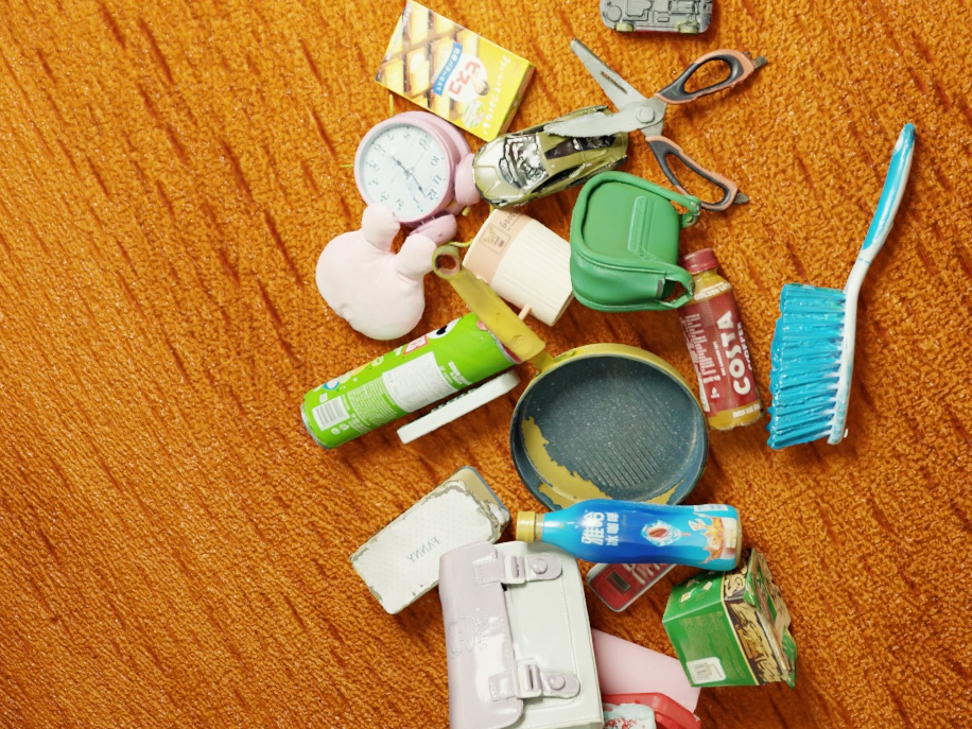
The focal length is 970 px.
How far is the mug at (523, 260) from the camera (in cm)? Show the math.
Edge pixels: (478, 232), (572, 295)
True size: about 11.2 cm
Apparent size = sqrt((572 - 478)^2 + (295 - 232)^2) = 113 px
Distance = focal length * true size / apparent size = 970 * 11.2 / 113 = 96.1 cm
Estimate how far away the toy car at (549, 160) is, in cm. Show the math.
Edge pixels: (476, 187), (627, 134)
True size: about 15.4 cm
Apparent size = sqrt((627 - 476)^2 + (187 - 134)^2) = 160 px
Distance = focal length * true size / apparent size = 970 * 15.4 / 160 = 93.4 cm
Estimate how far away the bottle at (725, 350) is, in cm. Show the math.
Edge pixels: (693, 252), (738, 427)
True size: about 17.6 cm
Apparent size = sqrt((738 - 693)^2 + (427 - 252)^2) = 181 px
Distance = focal length * true size / apparent size = 970 * 17.6 / 181 = 94.3 cm
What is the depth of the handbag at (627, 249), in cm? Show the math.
Edge pixels: (630, 174), (630, 311)
True size: about 12.8 cm
Apparent size = 311 - 174 = 137 px
Distance = focal length * true size / apparent size = 970 * 12.8 / 137 = 90.6 cm
